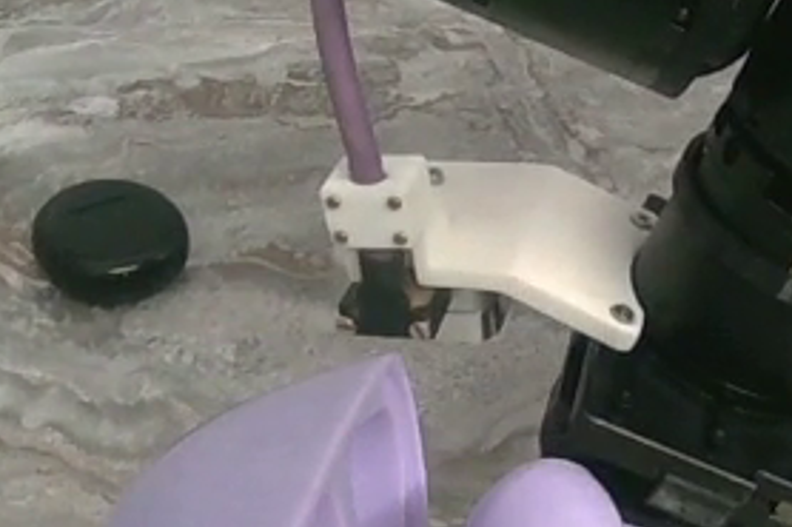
- Is the black round disc at column 109, row 237 narrow enough for the fingers, given they open to 71 mm? Answer yes or no.
= Yes.
- Assuming the camera doesn't move, which way should the black round disc at column 109, row 237 be pushed sideways so it sits in the horizontal centre of the image?
= right
